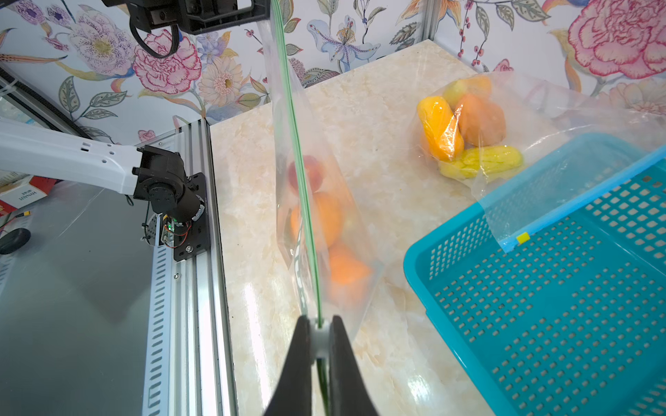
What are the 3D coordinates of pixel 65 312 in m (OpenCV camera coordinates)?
(-0.503, 0.183, 0.430)

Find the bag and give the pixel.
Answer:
(325, 219)

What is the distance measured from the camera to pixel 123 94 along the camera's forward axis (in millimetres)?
559

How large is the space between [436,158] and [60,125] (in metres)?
0.837

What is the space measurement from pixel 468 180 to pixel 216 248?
1.571 feet

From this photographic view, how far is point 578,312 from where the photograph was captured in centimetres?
32.1

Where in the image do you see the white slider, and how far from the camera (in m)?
(320,333), 0.091 m

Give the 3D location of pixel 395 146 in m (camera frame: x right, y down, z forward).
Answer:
(0.136, -0.128, 0.516)

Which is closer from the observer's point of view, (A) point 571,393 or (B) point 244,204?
(A) point 571,393

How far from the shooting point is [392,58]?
0.675 meters

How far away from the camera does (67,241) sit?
20.15 inches

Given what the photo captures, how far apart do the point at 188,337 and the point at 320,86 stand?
62.8 cm

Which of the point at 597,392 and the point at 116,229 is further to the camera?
the point at 116,229

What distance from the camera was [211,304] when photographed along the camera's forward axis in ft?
1.315

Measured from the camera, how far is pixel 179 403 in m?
0.339

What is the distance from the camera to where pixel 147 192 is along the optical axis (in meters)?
0.384

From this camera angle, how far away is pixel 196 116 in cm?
66.5

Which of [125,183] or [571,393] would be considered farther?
[125,183]

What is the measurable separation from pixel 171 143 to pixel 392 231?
63.5 centimetres
